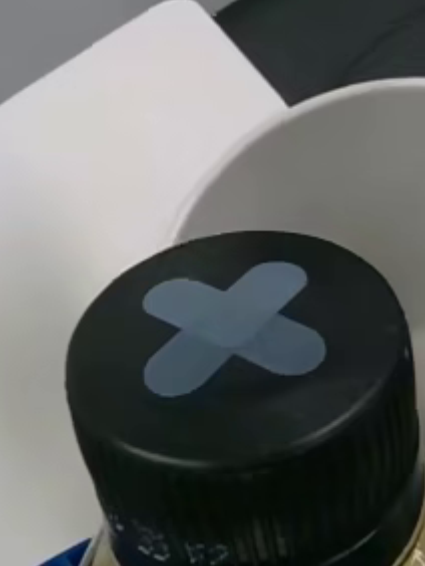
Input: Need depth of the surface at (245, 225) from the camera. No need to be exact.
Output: 42cm
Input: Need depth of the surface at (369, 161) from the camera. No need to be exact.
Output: 42cm
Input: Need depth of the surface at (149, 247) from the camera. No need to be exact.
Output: 70cm
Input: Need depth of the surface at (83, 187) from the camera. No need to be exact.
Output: 76cm
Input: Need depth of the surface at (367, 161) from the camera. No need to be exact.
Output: 43cm
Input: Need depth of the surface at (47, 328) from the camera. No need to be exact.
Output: 69cm
